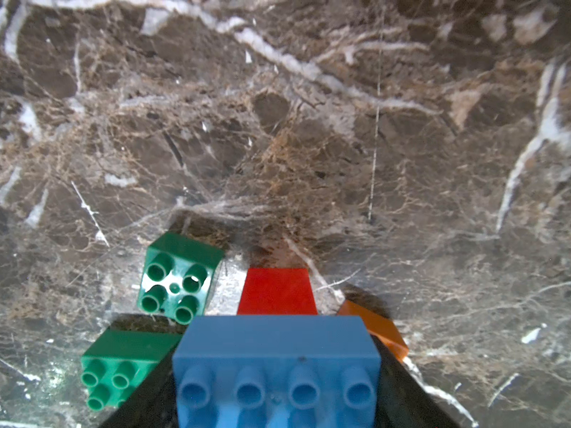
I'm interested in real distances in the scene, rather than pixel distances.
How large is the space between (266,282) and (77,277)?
10.9cm

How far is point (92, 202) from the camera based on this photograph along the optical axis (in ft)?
0.394

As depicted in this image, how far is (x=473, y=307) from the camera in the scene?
137mm

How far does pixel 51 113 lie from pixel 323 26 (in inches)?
5.08

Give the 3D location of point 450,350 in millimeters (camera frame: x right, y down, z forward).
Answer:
(97, 75, 145)

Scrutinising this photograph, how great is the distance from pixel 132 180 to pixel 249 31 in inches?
3.34

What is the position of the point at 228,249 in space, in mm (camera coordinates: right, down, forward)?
(-31, 18, 128)

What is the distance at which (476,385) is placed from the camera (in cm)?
15.2

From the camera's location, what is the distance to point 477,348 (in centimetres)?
14.4

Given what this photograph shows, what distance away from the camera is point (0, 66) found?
0.103 meters

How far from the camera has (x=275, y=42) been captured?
4.01 inches

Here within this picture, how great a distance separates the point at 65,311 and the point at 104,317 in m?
0.023

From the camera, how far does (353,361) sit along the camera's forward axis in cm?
7.4

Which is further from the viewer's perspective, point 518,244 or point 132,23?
point 518,244

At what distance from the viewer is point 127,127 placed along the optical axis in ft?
0.363

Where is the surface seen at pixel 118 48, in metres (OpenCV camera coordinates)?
(-0.073, -0.067, 0.102)

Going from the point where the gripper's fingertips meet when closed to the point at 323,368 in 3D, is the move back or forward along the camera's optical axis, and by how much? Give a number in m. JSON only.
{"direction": "back", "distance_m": 0.022}

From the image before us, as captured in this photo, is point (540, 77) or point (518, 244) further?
point (518, 244)

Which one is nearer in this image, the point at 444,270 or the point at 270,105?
the point at 270,105

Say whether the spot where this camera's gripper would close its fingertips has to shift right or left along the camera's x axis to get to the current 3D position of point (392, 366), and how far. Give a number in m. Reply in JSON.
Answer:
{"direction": "right", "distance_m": 0.037}

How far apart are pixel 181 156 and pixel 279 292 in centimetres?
7.6

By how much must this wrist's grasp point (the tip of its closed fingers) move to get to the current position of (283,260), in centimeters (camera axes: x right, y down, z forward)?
(0.1, -2.7, 3.4)

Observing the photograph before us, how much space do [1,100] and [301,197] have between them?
0.481ft

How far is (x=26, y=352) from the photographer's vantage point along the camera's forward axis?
0.479ft

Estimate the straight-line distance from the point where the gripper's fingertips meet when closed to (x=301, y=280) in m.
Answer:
0.032
